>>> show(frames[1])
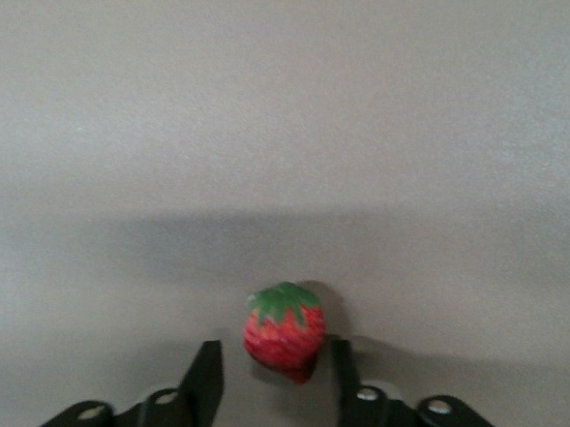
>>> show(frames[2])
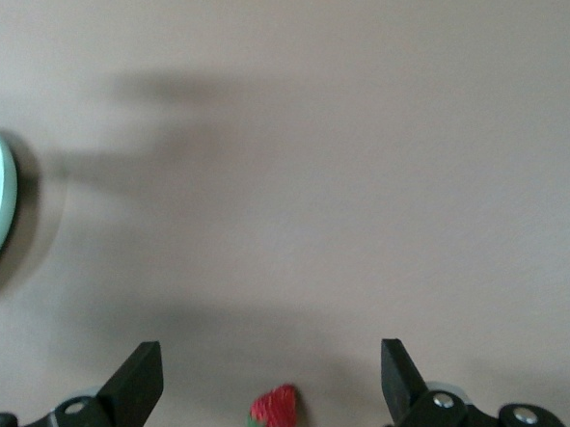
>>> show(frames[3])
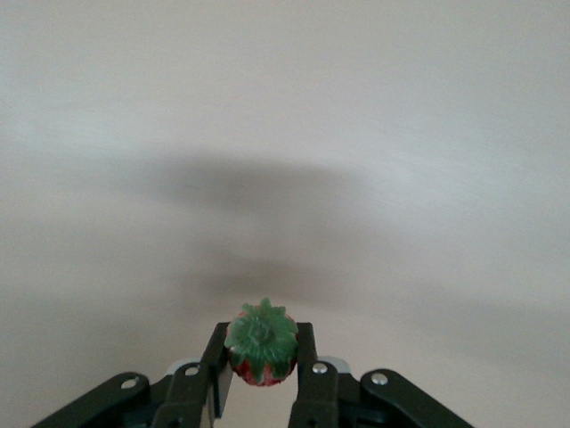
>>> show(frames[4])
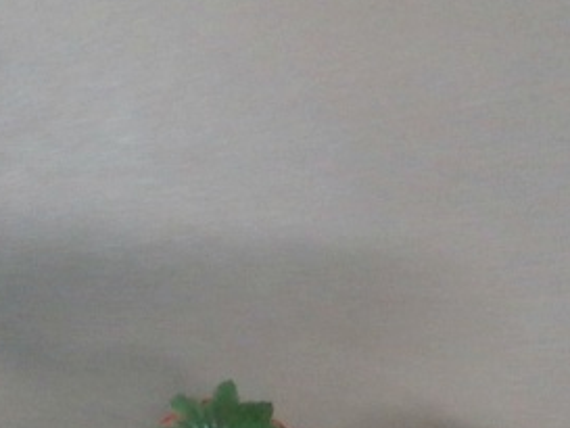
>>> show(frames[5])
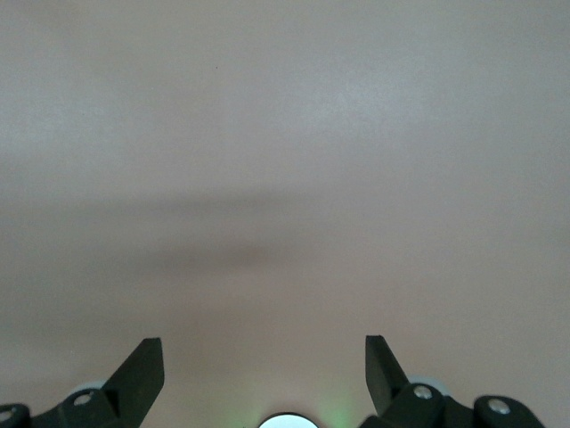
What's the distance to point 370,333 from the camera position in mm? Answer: 660 millimeters.
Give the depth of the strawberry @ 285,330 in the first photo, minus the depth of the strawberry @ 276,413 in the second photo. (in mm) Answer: -85 millimeters.
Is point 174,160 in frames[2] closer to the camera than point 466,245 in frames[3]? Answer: No.
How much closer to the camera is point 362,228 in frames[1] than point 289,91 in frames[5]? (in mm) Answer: 420 millimeters.
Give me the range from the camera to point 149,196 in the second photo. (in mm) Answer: 324 millimeters.
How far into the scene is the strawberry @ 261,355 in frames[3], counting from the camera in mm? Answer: 130 millimeters.
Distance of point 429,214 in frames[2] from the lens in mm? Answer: 241 millimeters.
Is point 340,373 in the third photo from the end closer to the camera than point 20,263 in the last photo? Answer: Yes.
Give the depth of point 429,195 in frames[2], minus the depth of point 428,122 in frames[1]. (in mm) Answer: 98 millimeters.
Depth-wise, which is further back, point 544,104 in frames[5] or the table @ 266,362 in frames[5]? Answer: The table @ 266,362 in frames[5].
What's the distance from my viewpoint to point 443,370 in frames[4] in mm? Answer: 197 millimeters.
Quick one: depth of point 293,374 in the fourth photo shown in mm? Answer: 206 millimeters.
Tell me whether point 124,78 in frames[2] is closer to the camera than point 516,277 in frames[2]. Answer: No.
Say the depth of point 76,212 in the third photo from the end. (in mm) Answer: 284 millimeters.
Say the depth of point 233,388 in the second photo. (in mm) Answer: 264 millimeters.
